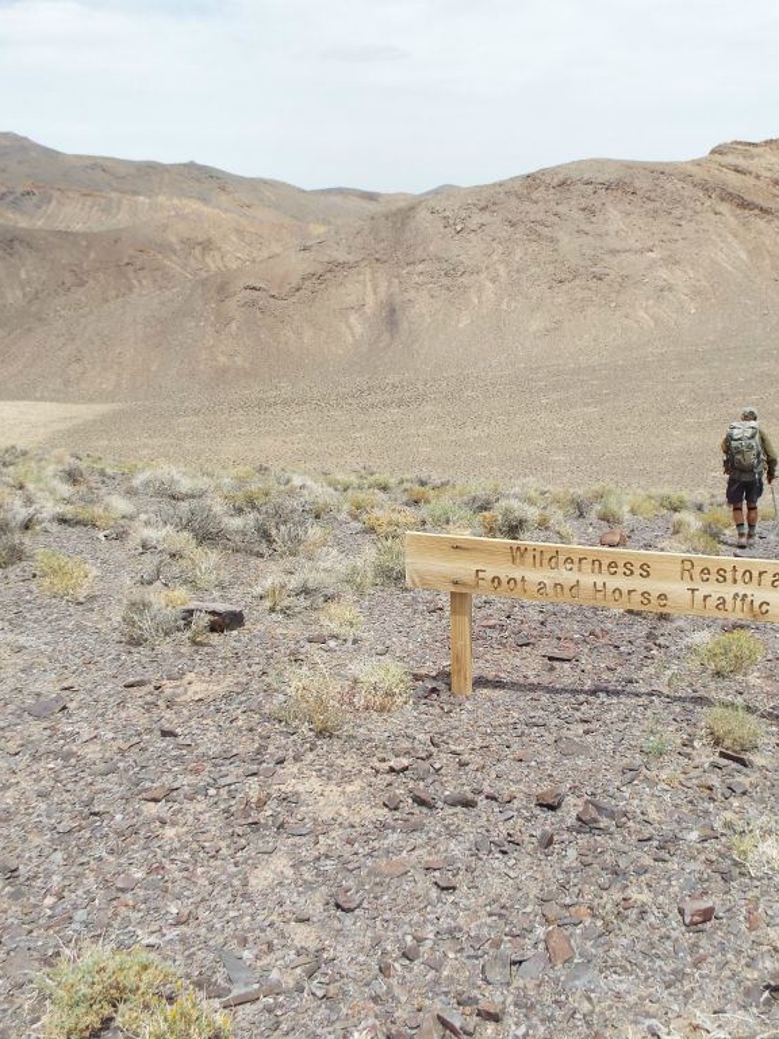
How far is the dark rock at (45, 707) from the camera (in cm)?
556.6
